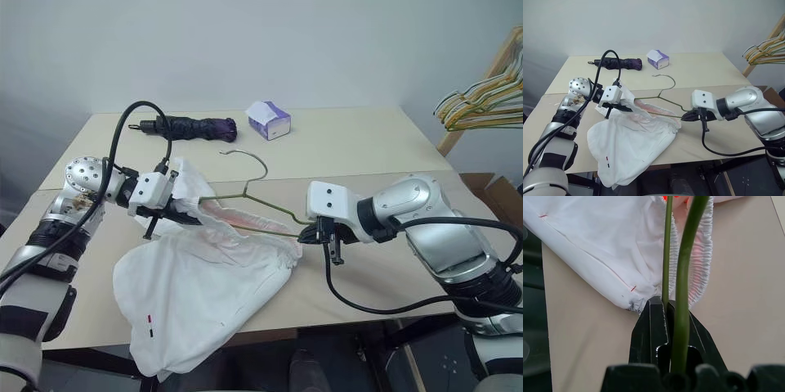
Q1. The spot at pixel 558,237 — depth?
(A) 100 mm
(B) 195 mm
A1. (B) 195 mm

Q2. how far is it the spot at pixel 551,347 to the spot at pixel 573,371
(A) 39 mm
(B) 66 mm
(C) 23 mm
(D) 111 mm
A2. (A) 39 mm

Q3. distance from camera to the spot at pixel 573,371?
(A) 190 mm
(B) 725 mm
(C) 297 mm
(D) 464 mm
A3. (A) 190 mm

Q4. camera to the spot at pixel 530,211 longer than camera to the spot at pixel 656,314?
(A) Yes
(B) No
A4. (A) Yes

